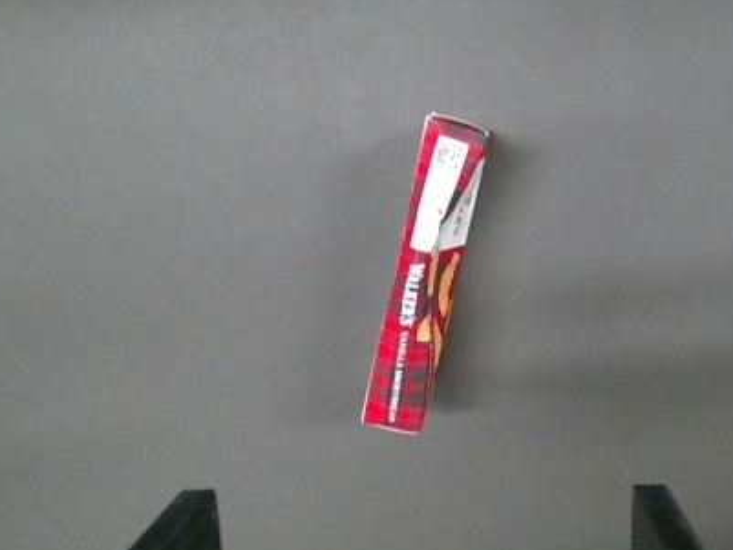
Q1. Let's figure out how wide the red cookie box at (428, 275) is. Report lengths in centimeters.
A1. 4.4 centimeters wide.

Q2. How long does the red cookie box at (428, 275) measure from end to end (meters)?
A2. I'd say 0.226 meters.

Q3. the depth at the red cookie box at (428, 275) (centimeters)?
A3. The depth is 50.3 centimeters.

